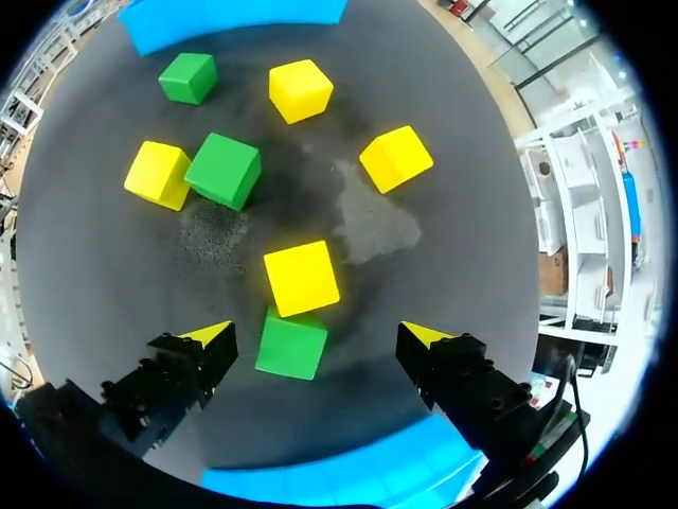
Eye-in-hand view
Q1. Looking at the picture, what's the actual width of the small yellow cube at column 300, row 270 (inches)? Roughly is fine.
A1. Somewhere near 1in.

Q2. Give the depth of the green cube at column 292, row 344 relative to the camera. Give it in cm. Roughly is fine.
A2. I'd estimate 9cm.

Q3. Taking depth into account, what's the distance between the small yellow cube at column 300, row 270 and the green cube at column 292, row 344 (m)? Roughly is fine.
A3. Best guess: 0.03m.

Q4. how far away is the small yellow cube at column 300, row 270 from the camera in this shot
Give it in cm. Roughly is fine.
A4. Its depth is about 10cm.

